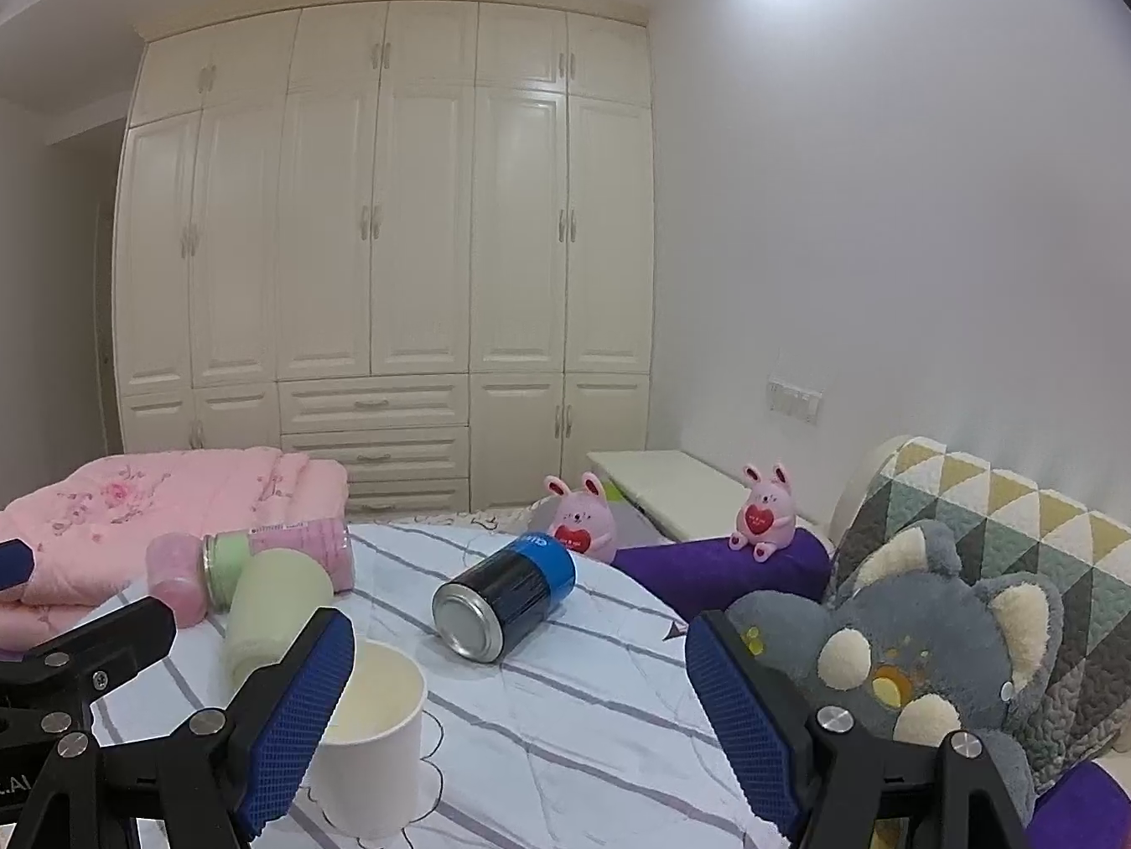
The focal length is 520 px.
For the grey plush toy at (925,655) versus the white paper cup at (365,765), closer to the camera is the white paper cup.
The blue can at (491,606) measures 6.3cm across.
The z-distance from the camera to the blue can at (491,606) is 34.2cm.
